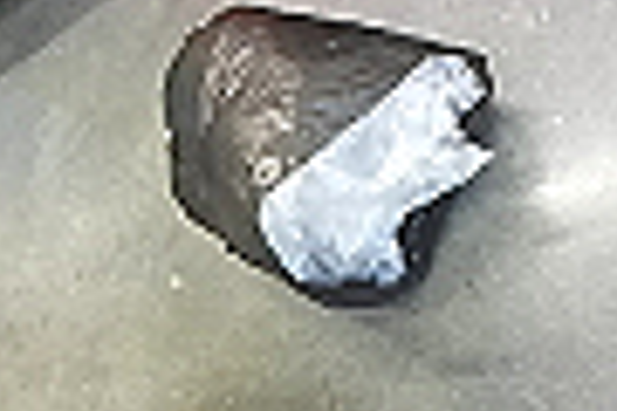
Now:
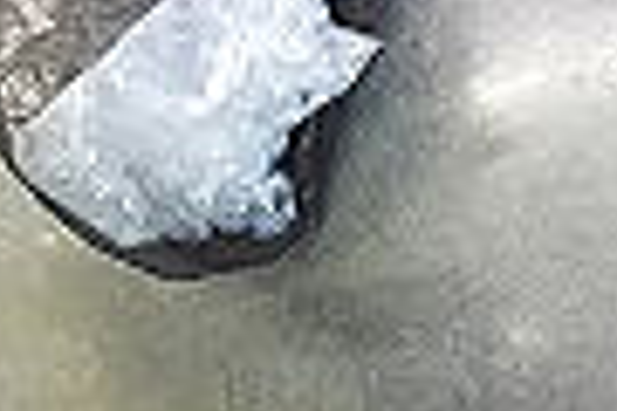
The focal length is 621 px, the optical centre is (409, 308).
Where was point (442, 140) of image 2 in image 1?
[524, 225]
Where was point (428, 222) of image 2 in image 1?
[510, 282]
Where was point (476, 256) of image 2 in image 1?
[547, 308]
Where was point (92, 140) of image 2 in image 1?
[299, 205]
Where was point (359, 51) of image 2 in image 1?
[479, 159]
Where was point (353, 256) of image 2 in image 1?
[448, 305]
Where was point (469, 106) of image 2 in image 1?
[546, 202]
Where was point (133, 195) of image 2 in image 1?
[305, 245]
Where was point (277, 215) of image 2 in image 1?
[396, 270]
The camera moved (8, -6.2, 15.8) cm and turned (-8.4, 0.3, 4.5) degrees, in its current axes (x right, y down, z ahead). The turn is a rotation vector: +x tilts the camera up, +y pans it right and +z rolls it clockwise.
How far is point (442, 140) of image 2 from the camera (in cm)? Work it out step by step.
In image 1: (524, 225)
Lens distortion: small
Corrected for the turn = (524, 225) rotated by (8.4, -0.3, -4.5) degrees = (514, 121)
Parallax in x = 514 − 442 = 72 px
Pixels from centre = 514 − 409 = 105 px
Depth = (focal length × move right − pixels from centre × move ahead) ÷ parallax = (621 × 8 − 105 × 15.8) ÷ 72 = (4968 − 1659) ÷ 72 = 3309 ÷ 72 = 46.0 cm
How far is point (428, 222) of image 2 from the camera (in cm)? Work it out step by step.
In image 1: (510, 282)
Lens distortion: small
Corrected for the turn = (510, 282) rotated by (8.4, -0.3, -4.5) degrees = (502, 182)
Parallax in x = 502 − 428 = 74 px
Pixels from centre = 502 − 409 = 93 px
Depth = (focal length × move right − pixels from centre × move ahead) ÷ parallax = (621 × 8 − 93 × 15.8) ÷ 74 = (4968 − 1469.4) ÷ 74 = 3498.6 ÷ 74 = 47.3 cm
